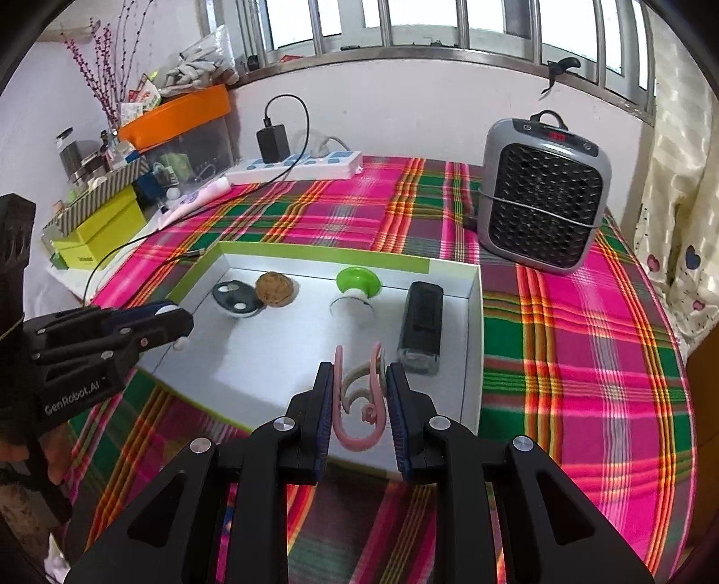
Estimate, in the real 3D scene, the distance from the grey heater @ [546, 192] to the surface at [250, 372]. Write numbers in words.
twenty-seven centimetres
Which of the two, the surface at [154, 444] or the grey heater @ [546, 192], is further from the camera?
the grey heater @ [546, 192]
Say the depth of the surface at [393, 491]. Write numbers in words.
twelve centimetres
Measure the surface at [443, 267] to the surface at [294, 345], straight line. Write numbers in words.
twelve centimetres
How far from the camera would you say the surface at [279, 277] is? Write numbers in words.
twenty-one centimetres
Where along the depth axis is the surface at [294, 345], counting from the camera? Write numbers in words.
twenty centimetres
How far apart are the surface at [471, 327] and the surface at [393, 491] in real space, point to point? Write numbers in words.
twelve centimetres
